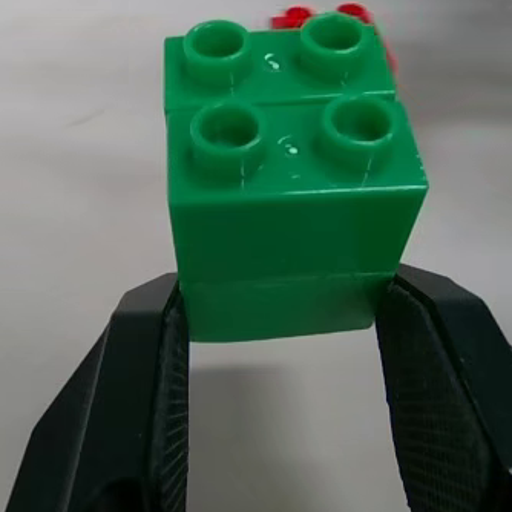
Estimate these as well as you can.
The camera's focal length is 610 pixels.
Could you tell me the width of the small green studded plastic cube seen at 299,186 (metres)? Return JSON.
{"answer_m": 0.033}

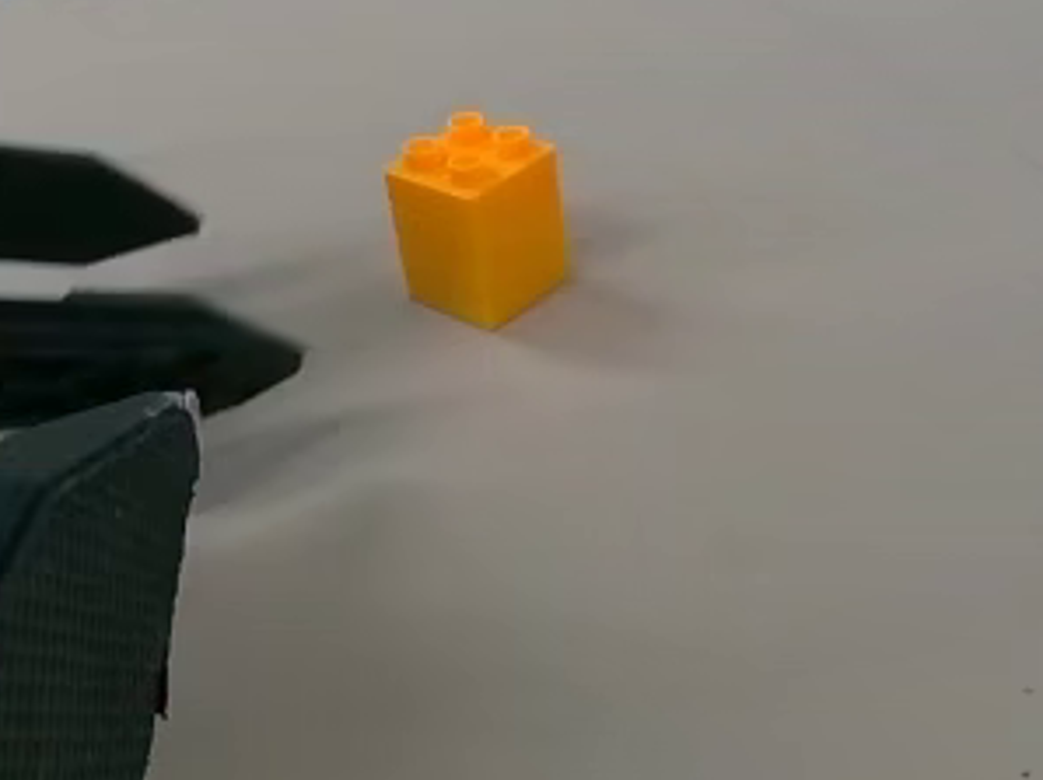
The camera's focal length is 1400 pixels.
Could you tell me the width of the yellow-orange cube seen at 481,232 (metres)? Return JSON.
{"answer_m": 0.040}

